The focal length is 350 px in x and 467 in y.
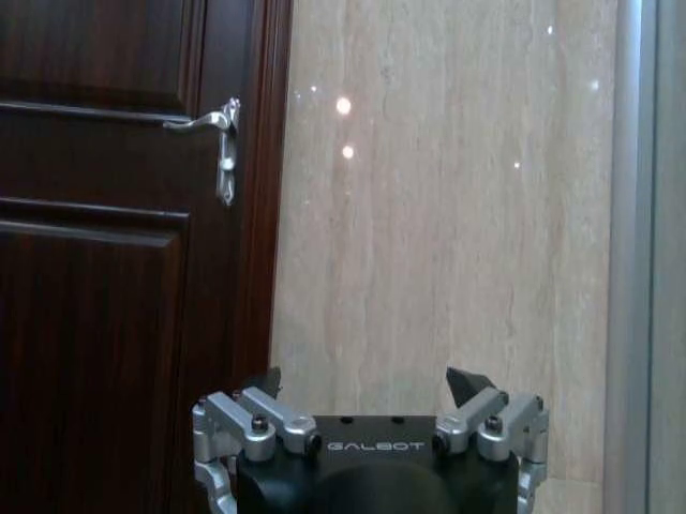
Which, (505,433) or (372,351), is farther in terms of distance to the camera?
(372,351)

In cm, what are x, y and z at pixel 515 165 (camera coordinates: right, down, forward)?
(25.8, -11.1, 53.0)

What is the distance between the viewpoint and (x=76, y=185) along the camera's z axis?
2.089 ft

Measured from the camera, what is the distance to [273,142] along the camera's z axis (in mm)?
515

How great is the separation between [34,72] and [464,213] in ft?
2.647

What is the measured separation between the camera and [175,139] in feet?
2.095

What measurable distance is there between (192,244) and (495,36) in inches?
22.73

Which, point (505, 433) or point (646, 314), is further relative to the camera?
point (646, 314)

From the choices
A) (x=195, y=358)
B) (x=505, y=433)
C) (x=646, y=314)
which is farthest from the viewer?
(x=195, y=358)

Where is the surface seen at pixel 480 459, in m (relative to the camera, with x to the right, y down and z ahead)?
(0.048, 0.053, 0.123)

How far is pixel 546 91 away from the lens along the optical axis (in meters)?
0.536

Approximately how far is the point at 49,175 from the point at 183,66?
0.292m

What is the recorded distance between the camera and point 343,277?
52.3 centimetres

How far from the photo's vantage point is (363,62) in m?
0.541

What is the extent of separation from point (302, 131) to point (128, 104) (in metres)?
0.366

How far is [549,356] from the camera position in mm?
513

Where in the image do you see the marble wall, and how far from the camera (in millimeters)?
(440,213), 526 millimeters

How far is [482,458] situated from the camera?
0.405 feet
